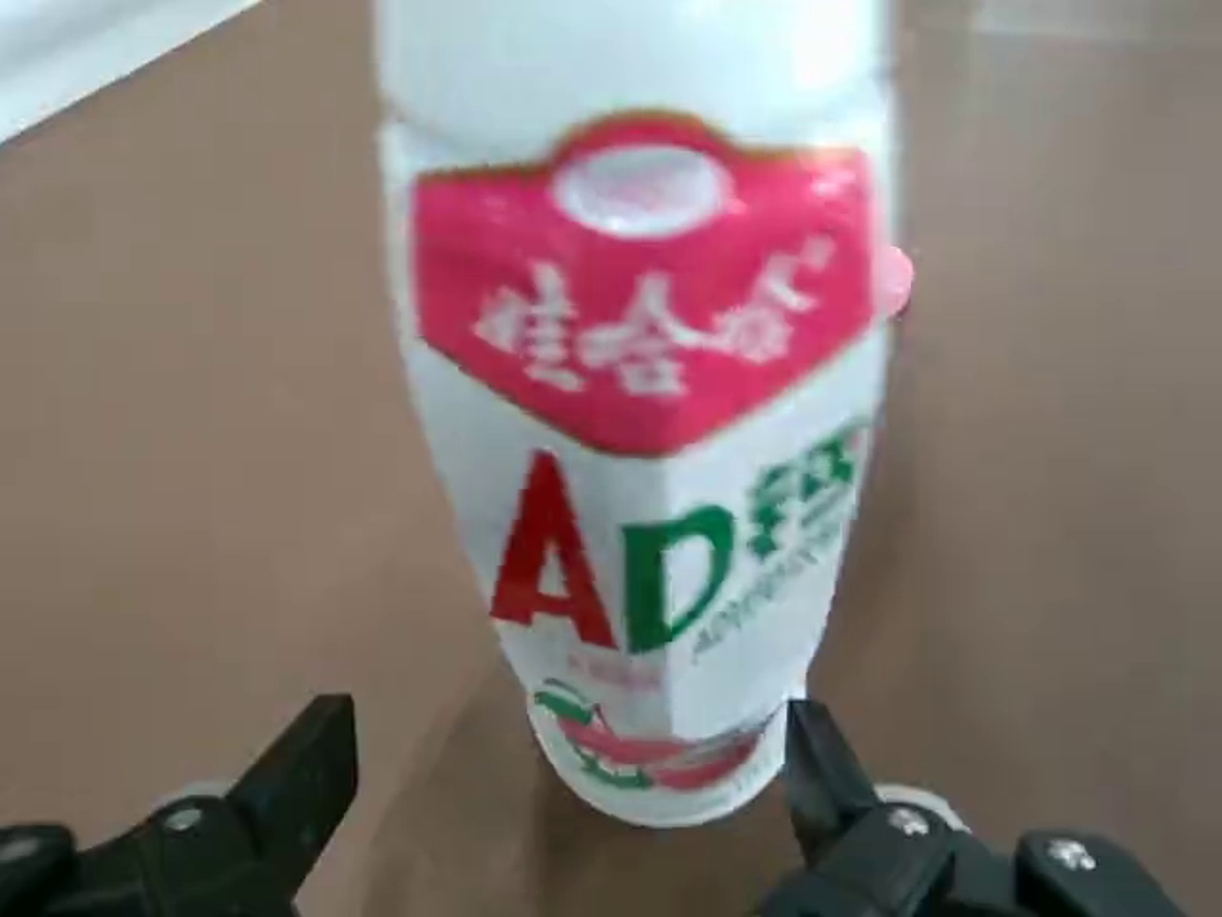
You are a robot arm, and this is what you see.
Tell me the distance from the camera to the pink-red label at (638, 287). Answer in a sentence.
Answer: The pink-red label at (638, 287) is at a depth of 73 millimetres.
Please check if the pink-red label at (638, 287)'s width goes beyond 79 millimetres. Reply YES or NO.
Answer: NO.
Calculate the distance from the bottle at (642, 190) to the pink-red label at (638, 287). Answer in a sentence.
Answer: The estimated distance from the pink-red label at (638, 287) to the bottle at (642, 190) is 9 millimetres.
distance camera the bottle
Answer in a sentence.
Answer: The camera sees the bottle at a depth of 70 millimetres.
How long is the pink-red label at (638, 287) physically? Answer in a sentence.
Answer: The actual length of the pink-red label at (638, 287) is close to 51 millimetres.
